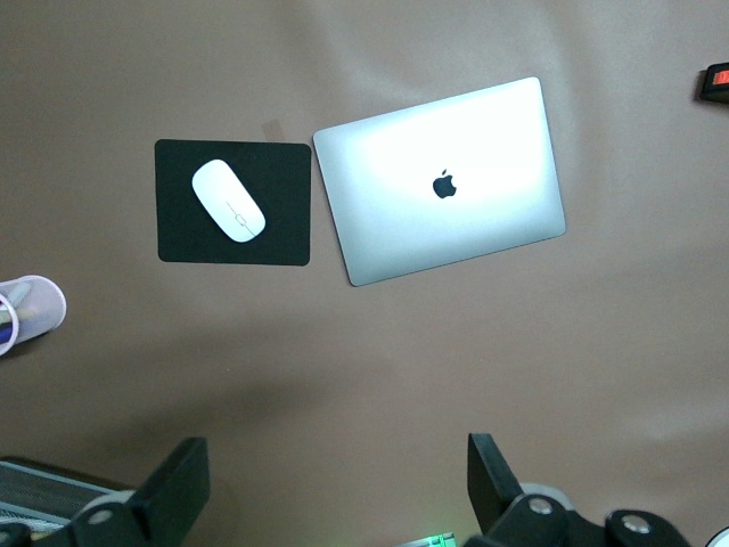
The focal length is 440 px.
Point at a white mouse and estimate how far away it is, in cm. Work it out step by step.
Location: (223, 196)
Edge pixels: (202, 167), (253, 237)
Size in pixels = sqrt((253 - 202)^2 + (237 - 167)^2) = 87 px
Actual size: about 11.0 cm
Depth = focal length * actual size / size in pixels = 440 * 11.0 / 87 = 55.6 cm
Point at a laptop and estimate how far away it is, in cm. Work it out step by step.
Location: (447, 181)
Edge pixels: (331, 210), (551, 155)
Size in pixels = sqrt((551 - 331)^2 + (210 - 155)^2) = 227 px
Actual size: about 30.2 cm
Depth = focal length * actual size / size in pixels = 440 * 30.2 / 227 = 58.5 cm
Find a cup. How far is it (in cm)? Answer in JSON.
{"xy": [31, 301], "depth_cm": 56.5}
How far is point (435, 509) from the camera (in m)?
0.668
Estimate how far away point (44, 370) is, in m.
0.623
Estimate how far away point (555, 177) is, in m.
0.590
